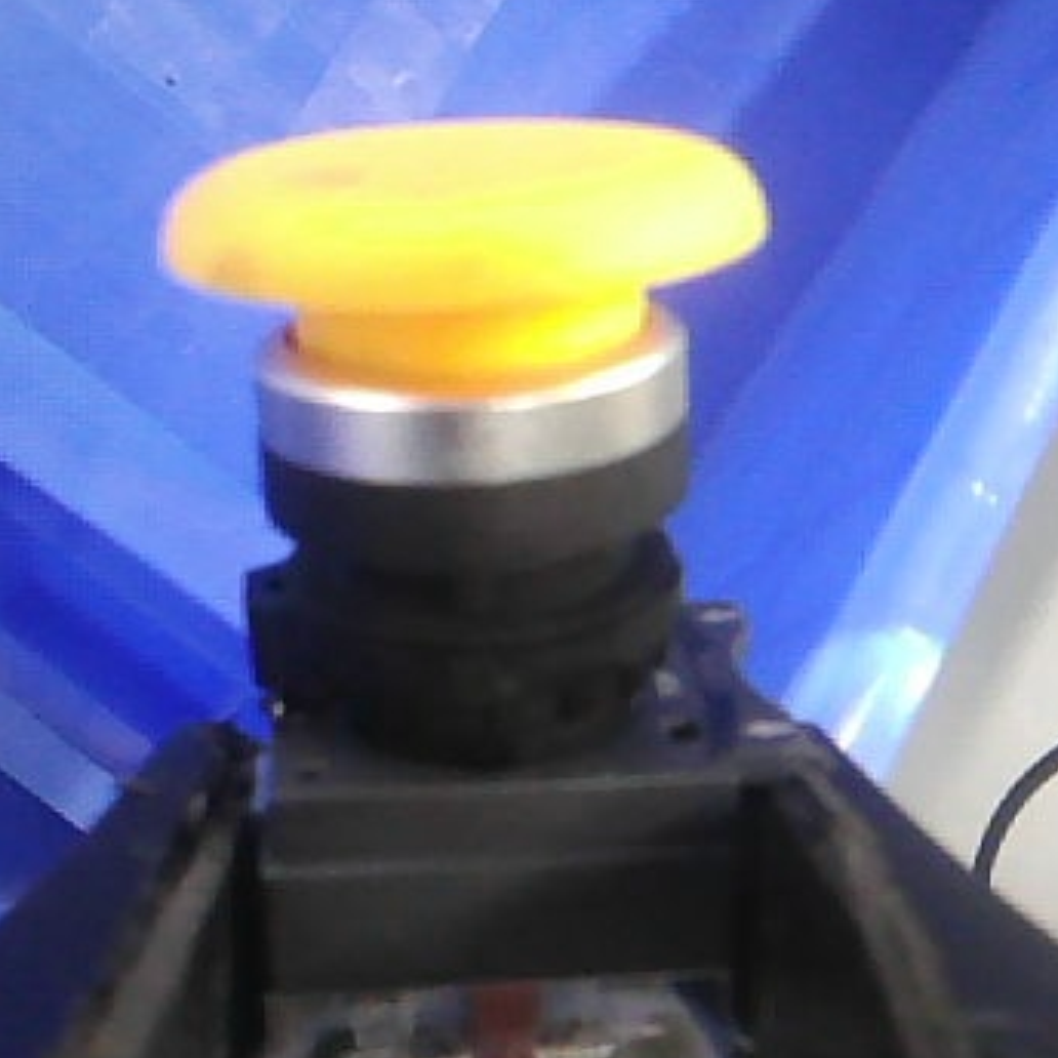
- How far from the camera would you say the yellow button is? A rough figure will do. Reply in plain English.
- 89 mm.
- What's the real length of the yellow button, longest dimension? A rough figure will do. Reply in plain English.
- Estimated 37 mm.
